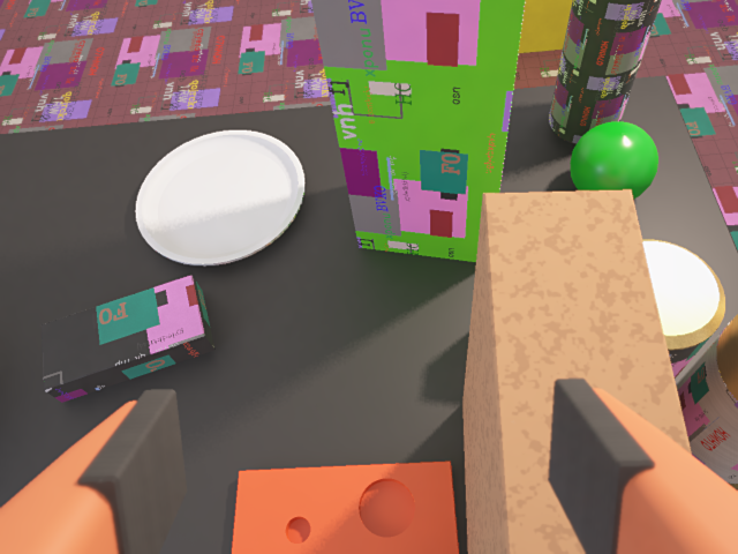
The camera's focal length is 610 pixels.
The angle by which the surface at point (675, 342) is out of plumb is 44 degrees.
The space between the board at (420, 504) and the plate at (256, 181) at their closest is 148 mm.
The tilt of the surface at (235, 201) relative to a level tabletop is 0 degrees.
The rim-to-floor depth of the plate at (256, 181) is 8 mm.
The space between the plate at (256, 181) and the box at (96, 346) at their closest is 16 mm.
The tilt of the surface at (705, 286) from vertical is 90 degrees.
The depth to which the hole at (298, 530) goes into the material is 7 mm.
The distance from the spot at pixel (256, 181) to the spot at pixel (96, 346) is 172 mm.
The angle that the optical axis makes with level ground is 58 degrees.
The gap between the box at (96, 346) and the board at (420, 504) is 86 mm.
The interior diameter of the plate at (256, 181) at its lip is 122 mm.
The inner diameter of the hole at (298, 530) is 14 mm.
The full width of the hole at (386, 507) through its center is 31 mm.
